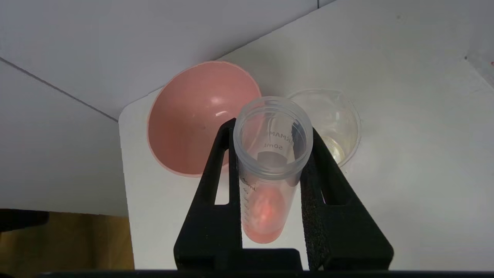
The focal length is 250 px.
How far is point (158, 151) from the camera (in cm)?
30.6
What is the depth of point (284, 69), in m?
0.374
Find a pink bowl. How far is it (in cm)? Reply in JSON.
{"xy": [203, 97], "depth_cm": 36.5}
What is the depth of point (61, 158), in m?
0.508
